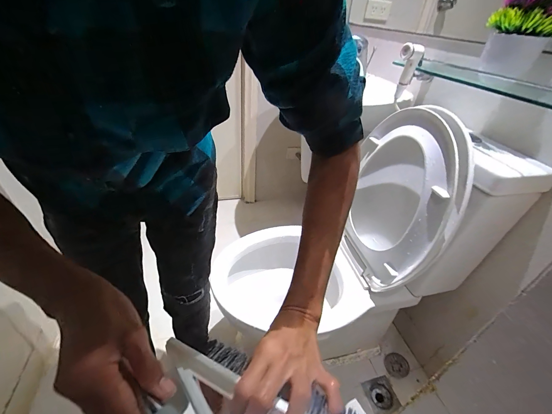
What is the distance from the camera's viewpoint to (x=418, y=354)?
0.950 metres

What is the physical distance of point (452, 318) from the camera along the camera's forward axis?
811 mm

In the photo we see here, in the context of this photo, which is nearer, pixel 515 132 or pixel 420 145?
pixel 420 145

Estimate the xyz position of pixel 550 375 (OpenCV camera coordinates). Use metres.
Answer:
(0.336, 0.206, 0.323)

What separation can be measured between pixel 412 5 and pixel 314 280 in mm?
1435

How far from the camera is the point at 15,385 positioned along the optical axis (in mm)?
714

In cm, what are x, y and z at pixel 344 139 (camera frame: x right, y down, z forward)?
(7.8, -7.7, 30.2)

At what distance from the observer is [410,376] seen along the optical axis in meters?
0.896

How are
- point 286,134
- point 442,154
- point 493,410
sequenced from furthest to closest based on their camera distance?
point 286,134, point 442,154, point 493,410

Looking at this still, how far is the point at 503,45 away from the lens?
1.693 feet

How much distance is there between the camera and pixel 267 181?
5.196 feet

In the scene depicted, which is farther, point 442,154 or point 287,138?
point 287,138

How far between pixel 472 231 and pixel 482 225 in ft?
0.084

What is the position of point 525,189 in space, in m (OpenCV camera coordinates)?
(0.465, -0.033, 0.492)

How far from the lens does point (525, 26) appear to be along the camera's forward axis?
1.490ft

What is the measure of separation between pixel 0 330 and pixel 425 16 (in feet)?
6.318

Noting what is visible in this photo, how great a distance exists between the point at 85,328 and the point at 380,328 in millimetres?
860

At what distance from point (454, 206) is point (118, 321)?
0.558 m

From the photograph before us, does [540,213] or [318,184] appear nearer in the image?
[318,184]

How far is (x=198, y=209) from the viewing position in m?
0.490

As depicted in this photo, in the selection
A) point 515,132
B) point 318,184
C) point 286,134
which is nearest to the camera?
point 318,184

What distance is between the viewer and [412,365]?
96.8cm

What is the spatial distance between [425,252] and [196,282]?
494mm
